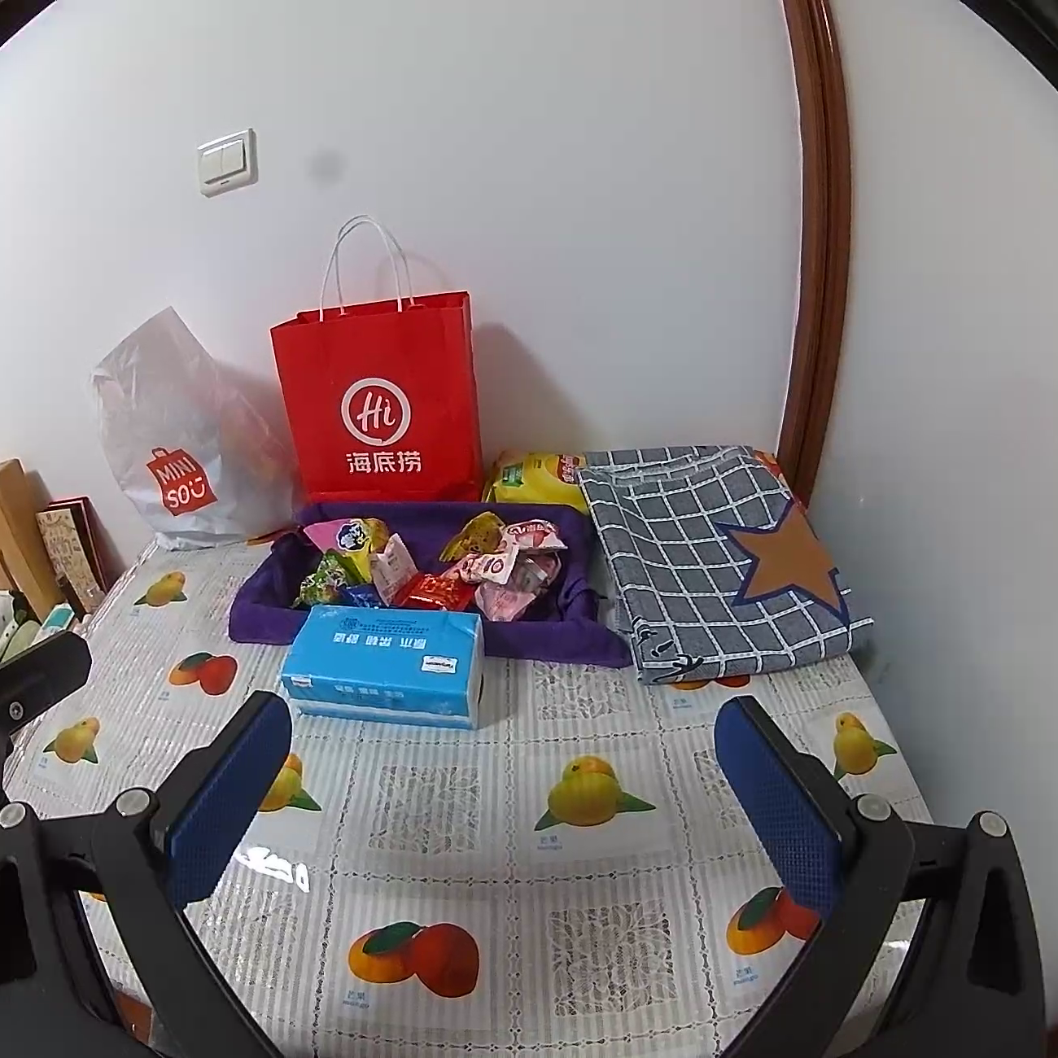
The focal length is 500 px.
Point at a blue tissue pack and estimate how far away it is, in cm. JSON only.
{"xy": [395, 666], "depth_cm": 36.6}
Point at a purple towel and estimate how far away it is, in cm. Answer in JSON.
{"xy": [558, 630], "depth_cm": 42.7}
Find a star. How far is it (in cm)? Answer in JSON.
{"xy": [789, 560], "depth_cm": 48.5}
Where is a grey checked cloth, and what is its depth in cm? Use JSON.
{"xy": [657, 504], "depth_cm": 58.3}
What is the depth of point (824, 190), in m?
0.420
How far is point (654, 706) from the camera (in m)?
0.393
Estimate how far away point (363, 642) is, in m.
0.383
